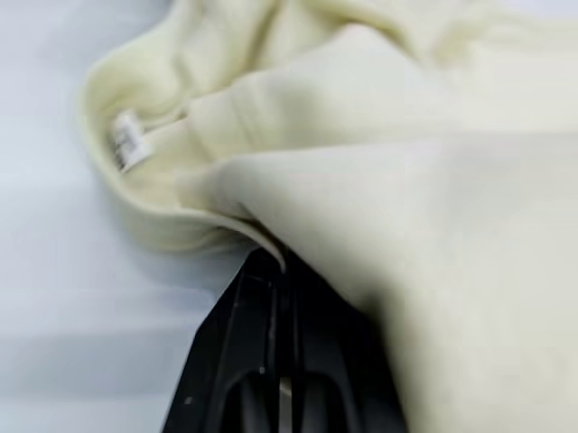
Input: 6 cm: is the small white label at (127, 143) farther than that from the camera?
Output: Yes.
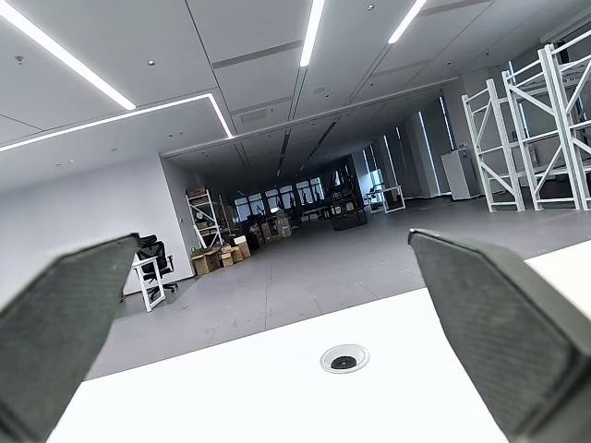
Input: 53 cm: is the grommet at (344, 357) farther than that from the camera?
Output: No.
